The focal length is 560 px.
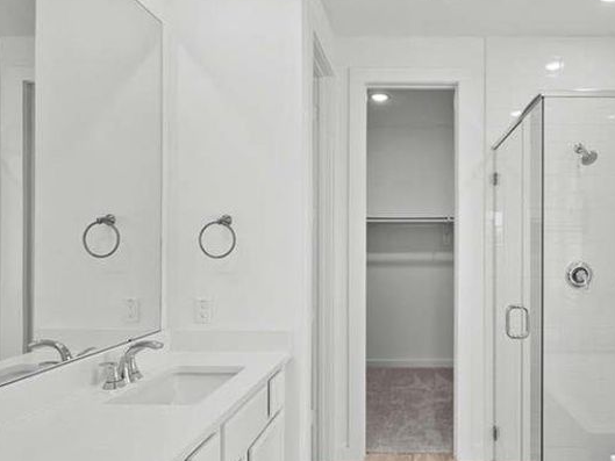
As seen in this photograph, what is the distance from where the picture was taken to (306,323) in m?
2.54

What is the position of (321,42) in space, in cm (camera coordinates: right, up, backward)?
(10, 100, -306)

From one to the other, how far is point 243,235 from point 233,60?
77 cm

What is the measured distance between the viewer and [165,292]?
2560 millimetres

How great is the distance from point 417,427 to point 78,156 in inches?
118

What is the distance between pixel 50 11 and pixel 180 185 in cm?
90

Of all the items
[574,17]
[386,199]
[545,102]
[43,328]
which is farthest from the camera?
[386,199]

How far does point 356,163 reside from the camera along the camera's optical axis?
3483 millimetres

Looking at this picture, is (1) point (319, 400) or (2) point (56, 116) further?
(1) point (319, 400)

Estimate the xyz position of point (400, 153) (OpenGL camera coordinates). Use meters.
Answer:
(0.99, 0.79, -5.73)

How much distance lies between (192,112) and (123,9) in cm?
48

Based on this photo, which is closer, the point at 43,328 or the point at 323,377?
the point at 43,328

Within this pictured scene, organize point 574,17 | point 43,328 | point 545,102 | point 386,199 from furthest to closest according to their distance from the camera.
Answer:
1. point 386,199
2. point 574,17
3. point 545,102
4. point 43,328

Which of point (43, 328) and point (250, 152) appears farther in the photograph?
point (250, 152)

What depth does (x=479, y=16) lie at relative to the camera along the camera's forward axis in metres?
3.11

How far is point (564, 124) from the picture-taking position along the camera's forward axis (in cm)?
224

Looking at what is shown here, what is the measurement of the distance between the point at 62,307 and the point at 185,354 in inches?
27.2

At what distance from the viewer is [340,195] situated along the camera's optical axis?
347 cm

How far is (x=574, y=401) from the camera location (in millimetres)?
2234

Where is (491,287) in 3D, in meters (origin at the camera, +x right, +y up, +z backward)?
(1.11, -0.34, -3.20)

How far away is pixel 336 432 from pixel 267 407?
4.52 ft

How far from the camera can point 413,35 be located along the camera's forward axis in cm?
345

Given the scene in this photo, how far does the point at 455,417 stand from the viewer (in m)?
3.33
